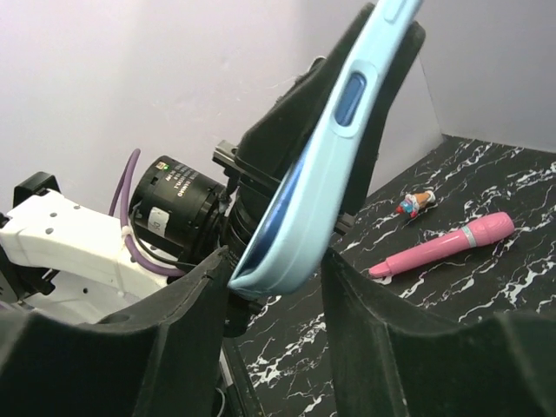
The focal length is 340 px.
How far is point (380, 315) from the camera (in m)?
0.078
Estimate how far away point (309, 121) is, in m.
0.136
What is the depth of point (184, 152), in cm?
69.3
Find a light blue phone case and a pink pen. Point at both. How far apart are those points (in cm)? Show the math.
Light blue phone case: pixel (288, 243), depth: about 7.4 cm
Pink pen: pixel (489, 229), depth: about 53.3 cm
Offset across the image: about 33.1 cm
Depth offset = 53.3 - 7.4 = 45.9 cm
Total distance = sqrt(offset across the image^2 + depth offset^2) = sqrt(33.1^2 + 45.9^2) = 56.6 cm
